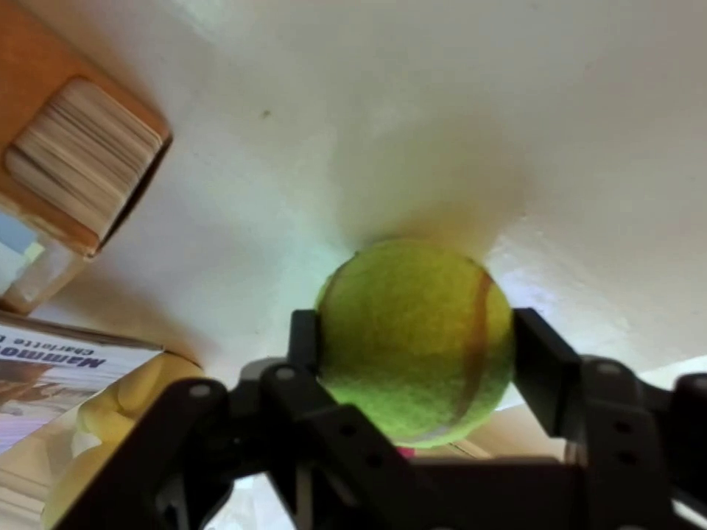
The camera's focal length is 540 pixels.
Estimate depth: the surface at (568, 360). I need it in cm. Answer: 13.4 cm
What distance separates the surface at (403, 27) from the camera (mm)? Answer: 131 mm
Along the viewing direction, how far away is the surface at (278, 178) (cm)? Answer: 17.2 cm
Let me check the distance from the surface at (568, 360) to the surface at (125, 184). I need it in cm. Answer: 12.2 cm
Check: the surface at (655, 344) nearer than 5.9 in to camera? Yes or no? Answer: no
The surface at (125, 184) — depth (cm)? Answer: 14.2 cm
